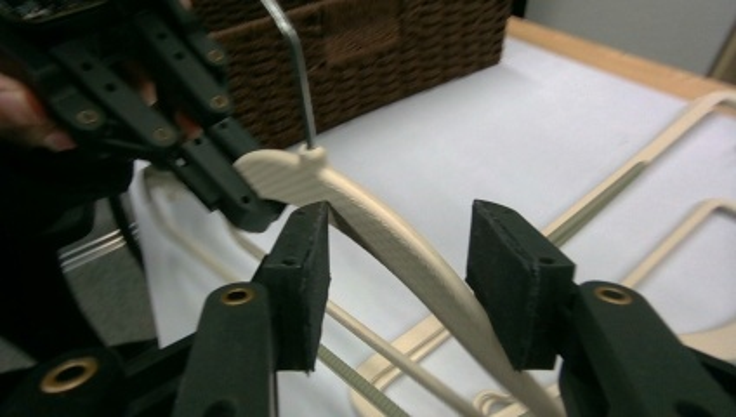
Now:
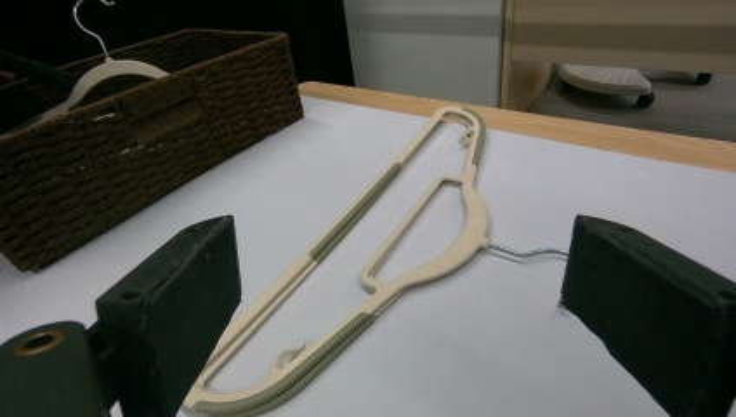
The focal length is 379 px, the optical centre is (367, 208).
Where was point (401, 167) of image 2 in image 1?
[645, 167]
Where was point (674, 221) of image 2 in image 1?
out of view
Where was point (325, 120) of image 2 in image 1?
[528, 73]
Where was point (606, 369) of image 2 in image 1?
out of view
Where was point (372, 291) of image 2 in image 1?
hidden
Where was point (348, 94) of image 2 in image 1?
[553, 42]
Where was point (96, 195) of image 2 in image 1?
[275, 114]
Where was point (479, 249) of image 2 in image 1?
out of view
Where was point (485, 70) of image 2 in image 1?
[707, 30]
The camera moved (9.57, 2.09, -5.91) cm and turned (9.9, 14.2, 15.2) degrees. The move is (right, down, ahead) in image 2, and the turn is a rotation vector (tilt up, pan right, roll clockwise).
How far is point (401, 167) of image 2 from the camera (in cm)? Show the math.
Same point in image 1: (645, 167)
Lens distortion: small
With the camera's turn undone = (645, 167) rotated by (-9.9, -14.2, -15.2) degrees = (509, 183)
Shift in x = 509 - 401 = 108 px
Pixels from centre = 509 - 367 = 142 px
Depth = (focal length * move right - pixels from centre * move ahead) / shift = (379 * 9.57 - 142 * (-5.91)) / 108 = (3627.03 - (-839.22)) / 108 = 4466.25 / 108 = 41.4 cm
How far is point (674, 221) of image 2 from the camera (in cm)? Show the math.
Same point in image 1: out of view, so can't triangulate
Depth by eye ≈ 29.1 cm
